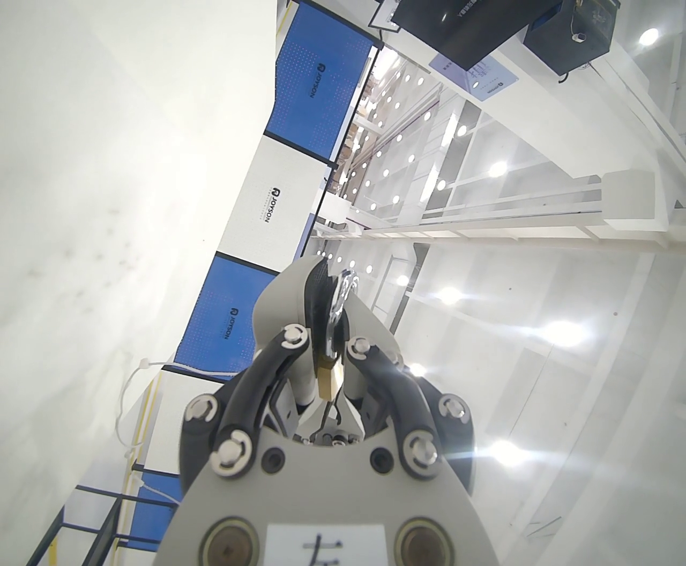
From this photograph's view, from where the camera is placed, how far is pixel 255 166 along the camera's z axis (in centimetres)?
273.4

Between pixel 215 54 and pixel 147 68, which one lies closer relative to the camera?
pixel 147 68

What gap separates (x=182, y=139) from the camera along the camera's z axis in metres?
0.209

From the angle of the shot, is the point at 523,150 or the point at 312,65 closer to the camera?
the point at 312,65

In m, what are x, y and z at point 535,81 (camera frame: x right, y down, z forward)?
(2.111, -2.107, 2.460)

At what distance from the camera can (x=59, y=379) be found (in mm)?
163

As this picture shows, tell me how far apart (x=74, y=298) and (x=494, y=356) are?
8437 mm

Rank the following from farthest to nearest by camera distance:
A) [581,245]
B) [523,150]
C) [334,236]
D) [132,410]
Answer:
[334,236], [523,150], [581,245], [132,410]

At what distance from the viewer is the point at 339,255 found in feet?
47.020

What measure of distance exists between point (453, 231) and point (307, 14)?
6.997 meters

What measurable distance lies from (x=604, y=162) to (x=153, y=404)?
672.8 cm

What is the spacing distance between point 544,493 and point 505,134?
10061 millimetres

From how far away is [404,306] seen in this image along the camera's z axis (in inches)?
429.01

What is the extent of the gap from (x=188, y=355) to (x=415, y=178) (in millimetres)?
11248

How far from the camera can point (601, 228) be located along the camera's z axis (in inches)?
175.78

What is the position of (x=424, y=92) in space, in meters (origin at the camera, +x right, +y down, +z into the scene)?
(4.216, -8.845, 11.486)

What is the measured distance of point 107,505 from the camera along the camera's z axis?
238.0cm

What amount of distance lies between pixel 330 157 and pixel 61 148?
3085 mm

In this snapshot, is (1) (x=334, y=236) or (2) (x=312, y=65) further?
(1) (x=334, y=236)

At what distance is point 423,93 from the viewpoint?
11.546 meters

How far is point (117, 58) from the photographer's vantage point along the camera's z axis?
0.109m

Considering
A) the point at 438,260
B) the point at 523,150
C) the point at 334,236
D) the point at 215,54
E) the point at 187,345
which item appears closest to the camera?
the point at 215,54

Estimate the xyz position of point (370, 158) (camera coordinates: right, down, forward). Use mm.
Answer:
(2004, -6758, 13815)
